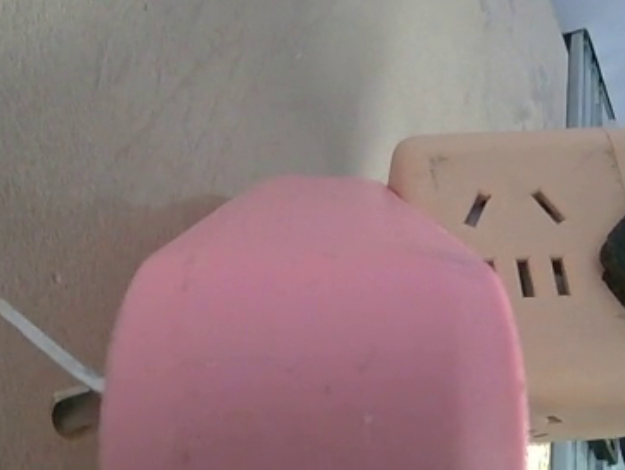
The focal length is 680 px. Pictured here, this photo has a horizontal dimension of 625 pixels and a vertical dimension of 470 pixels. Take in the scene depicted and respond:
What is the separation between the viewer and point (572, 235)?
5.02 inches

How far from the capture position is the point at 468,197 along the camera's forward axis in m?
0.134

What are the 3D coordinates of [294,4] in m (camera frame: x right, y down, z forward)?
(-0.006, -0.073, 0.215)

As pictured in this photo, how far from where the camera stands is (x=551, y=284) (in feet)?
0.405

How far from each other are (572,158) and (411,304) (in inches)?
3.50

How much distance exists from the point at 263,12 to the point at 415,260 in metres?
0.152

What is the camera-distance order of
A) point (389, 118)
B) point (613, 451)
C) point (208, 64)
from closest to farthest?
point (208, 64) < point (389, 118) < point (613, 451)

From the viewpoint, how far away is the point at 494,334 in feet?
0.203

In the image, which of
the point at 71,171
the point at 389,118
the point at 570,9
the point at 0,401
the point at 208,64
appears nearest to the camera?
the point at 0,401

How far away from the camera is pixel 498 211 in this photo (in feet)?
0.431

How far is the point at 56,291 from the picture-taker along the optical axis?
12.5cm

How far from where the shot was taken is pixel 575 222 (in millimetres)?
129

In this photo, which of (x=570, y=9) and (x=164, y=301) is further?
(x=570, y=9)

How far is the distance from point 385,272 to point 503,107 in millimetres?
357

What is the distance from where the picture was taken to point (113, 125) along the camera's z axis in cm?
14.3

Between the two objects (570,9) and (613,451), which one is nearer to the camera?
(613,451)

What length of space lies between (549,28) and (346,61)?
14.81 inches

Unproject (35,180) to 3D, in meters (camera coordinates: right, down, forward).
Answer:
(-0.052, -0.010, 0.125)

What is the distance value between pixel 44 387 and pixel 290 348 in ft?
0.258

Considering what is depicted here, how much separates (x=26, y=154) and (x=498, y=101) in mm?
314

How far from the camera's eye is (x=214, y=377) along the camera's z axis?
0.057 meters

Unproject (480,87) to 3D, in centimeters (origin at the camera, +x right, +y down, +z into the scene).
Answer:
(9.1, -8.0, 36.6)

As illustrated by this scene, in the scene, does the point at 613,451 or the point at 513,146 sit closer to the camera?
the point at 513,146
